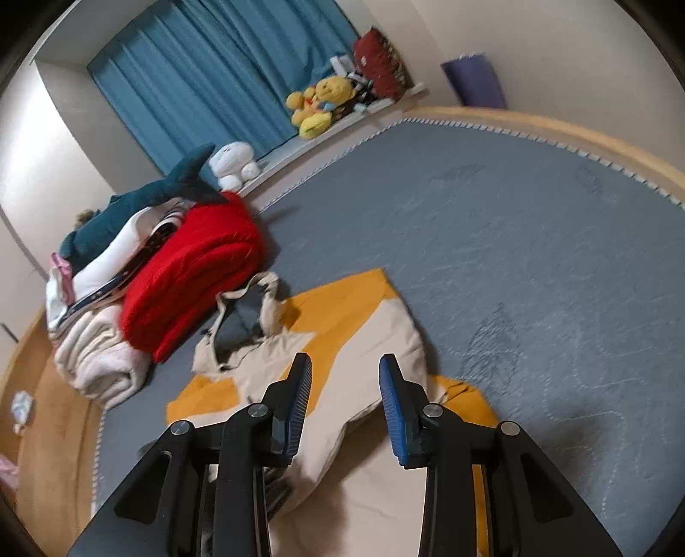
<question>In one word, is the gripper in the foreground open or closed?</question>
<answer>Open</answer>
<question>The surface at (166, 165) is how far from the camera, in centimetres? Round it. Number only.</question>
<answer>135</answer>
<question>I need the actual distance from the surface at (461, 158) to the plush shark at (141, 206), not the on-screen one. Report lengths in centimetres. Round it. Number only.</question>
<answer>101</answer>
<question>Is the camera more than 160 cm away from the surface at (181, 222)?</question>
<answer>No</answer>
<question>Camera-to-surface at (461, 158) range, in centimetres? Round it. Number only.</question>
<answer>61</answer>
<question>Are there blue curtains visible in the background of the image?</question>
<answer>Yes, near the top.</answer>
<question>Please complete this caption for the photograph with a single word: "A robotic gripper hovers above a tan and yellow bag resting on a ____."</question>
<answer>Bed</answer>
